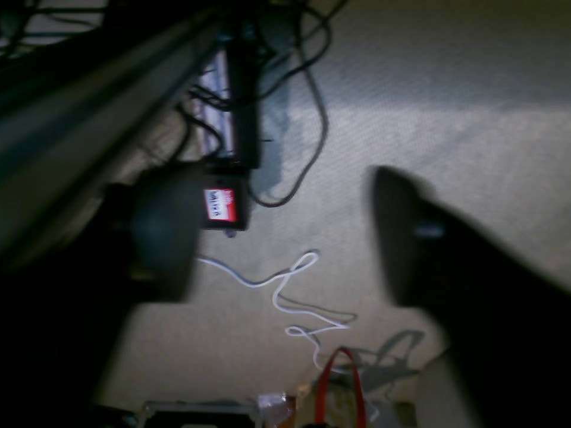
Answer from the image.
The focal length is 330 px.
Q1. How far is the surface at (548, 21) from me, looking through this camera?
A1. 19 cm

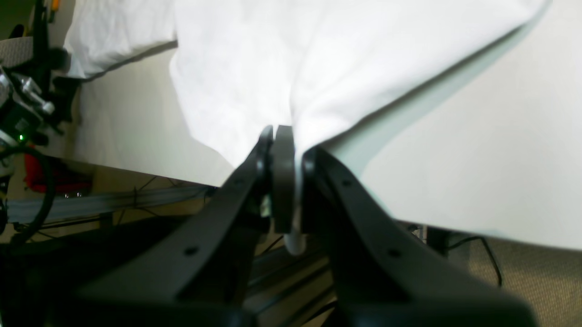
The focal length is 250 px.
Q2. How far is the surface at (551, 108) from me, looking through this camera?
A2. 8 cm

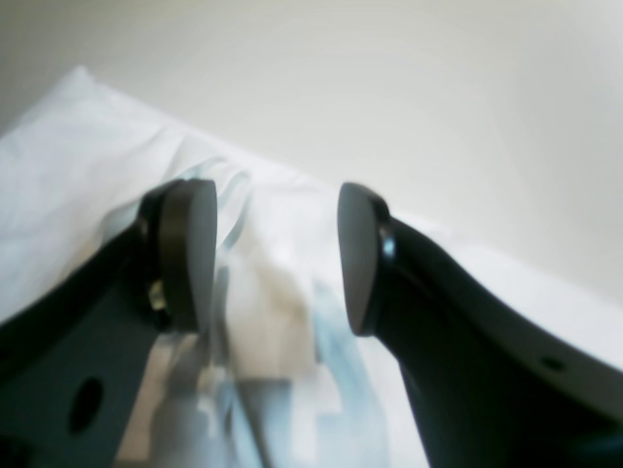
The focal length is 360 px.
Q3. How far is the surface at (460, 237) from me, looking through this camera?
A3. 22 cm

